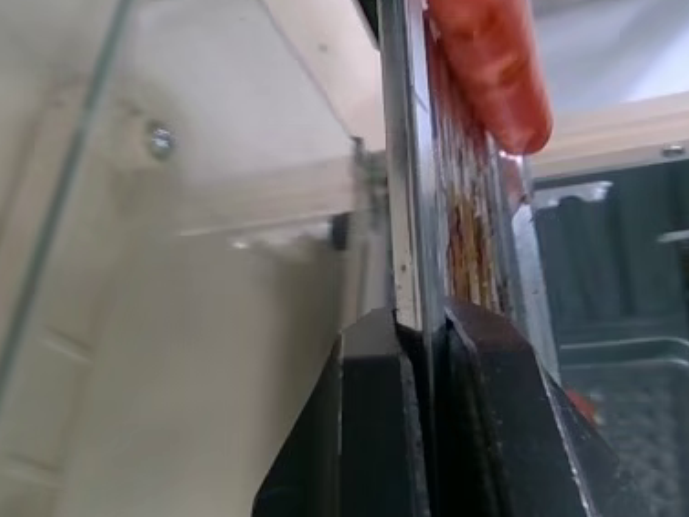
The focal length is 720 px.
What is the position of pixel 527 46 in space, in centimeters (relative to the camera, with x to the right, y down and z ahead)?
(3.5, -4.0, 13.6)

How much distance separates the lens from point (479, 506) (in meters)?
0.061

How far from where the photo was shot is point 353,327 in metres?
0.081

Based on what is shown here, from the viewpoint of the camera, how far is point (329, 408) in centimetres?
6.8

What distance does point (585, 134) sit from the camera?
0.292m

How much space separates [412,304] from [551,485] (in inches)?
1.08

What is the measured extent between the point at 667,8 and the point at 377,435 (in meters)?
0.871

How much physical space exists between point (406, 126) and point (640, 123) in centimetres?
22.8

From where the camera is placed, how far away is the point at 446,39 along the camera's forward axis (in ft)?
0.387

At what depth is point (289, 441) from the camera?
0.069 meters

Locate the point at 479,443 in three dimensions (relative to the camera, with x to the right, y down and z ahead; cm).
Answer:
(1.2, 1.6, 6.4)

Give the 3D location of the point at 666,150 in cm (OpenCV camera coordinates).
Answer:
(12.6, -4.2, 27.7)

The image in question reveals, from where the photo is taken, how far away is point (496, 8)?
11.3 centimetres

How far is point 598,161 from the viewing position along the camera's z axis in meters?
0.288

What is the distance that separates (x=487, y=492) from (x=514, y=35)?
0.283 ft

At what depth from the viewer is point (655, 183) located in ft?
0.944
